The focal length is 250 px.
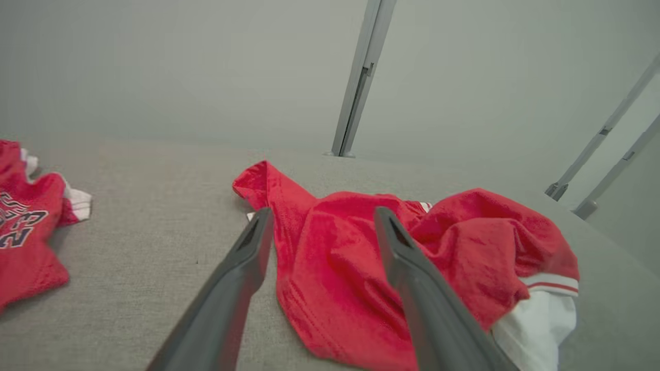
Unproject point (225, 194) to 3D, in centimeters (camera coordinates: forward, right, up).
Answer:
(30.2, -12.6, 0.4)

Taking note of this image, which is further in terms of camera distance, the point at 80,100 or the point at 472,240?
the point at 80,100

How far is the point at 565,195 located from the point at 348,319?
1302 millimetres

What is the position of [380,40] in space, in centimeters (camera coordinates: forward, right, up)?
(63.0, 12.5, 39.7)

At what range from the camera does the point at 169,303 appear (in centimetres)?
18.8

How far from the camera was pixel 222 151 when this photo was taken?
15.45 inches

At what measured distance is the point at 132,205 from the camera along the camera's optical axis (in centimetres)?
25.6

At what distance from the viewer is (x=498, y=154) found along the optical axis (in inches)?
36.16

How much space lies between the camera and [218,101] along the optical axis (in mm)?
610

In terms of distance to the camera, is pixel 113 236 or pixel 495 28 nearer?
pixel 113 236

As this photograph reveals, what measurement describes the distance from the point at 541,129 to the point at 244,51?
99.9cm

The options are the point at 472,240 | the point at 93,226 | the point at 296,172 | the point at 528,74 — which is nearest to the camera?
the point at 472,240

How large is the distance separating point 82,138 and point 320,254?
1.303ft

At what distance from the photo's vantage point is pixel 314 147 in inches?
29.47

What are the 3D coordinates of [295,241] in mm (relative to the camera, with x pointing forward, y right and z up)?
(238, -33, -41)

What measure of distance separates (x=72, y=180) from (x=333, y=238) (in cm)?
29.5

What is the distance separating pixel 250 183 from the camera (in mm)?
282

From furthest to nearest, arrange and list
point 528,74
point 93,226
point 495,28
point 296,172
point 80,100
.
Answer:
point 528,74, point 495,28, point 80,100, point 296,172, point 93,226

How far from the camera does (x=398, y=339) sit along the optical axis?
192mm

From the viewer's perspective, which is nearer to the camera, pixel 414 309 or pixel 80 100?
pixel 414 309

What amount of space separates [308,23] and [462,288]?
24.09 inches

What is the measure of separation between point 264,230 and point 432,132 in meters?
0.838

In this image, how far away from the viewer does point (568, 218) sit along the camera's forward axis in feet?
1.656
